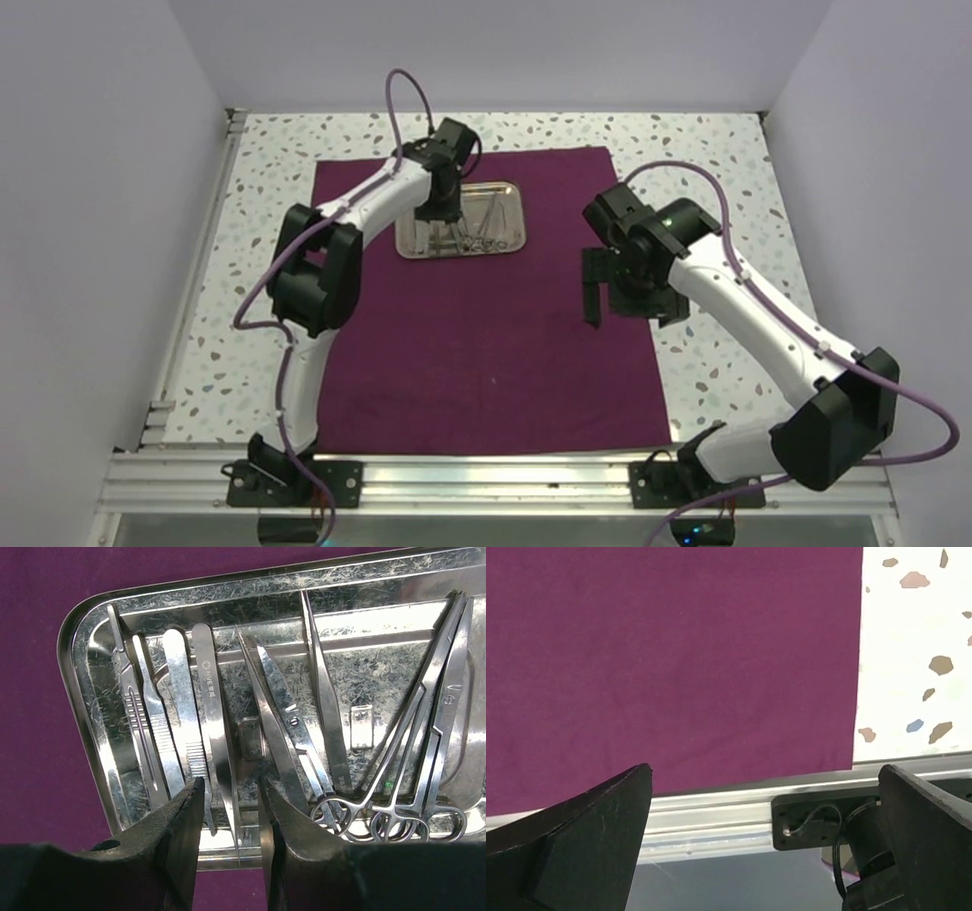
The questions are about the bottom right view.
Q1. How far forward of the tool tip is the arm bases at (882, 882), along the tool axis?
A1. 1.6 cm.

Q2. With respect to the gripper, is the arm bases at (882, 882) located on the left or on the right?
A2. Right.

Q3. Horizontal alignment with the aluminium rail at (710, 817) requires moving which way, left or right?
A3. Left.

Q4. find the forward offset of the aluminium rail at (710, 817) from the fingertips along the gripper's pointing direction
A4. 9.3 cm.

